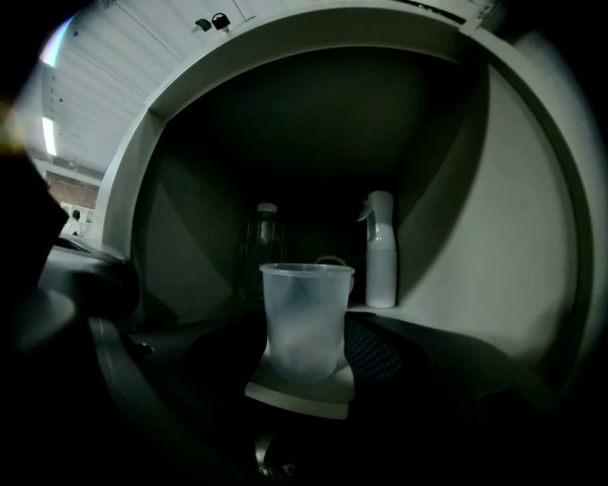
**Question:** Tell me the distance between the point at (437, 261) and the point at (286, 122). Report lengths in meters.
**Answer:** ~0.223 m.

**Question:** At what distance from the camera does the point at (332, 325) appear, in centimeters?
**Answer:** ~8.1 cm.

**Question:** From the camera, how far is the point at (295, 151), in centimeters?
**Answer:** ~18.5 cm.

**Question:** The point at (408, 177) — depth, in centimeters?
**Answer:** ~17.3 cm.

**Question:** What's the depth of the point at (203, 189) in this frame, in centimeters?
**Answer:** ~16.1 cm.

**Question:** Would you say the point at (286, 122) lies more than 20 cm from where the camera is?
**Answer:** No.

